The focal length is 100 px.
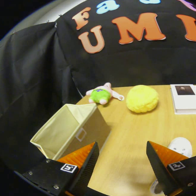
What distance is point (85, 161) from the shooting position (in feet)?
0.279

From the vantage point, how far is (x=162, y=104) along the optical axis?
409mm

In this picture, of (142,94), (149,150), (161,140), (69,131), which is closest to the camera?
(149,150)

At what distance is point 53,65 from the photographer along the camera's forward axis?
100.4 cm

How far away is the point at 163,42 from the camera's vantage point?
0.462m

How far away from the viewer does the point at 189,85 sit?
0.400m

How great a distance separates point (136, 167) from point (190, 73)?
0.745 metres

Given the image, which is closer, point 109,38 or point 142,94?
point 142,94

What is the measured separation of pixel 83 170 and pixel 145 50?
78.8cm

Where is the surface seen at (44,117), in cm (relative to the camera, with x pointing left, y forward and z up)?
(59.3, 92.7, -22.4)

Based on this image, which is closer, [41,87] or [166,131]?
[166,131]

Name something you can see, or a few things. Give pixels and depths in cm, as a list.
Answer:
- beige storage box [68,132]: 42.7 cm
- white shoe [181,146]: 16.2 cm
- small plush toy [102,94]: 58.9 cm
- yellow fluffy ball [142,98]: 37.2 cm

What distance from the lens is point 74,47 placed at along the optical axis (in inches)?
37.43

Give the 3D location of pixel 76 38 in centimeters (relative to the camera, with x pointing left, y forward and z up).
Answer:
(28.5, 87.5, 74.3)

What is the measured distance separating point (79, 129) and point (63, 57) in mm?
1126

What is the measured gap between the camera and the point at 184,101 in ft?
1.022

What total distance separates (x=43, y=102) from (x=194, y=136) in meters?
1.191

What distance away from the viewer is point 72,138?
0.226 m
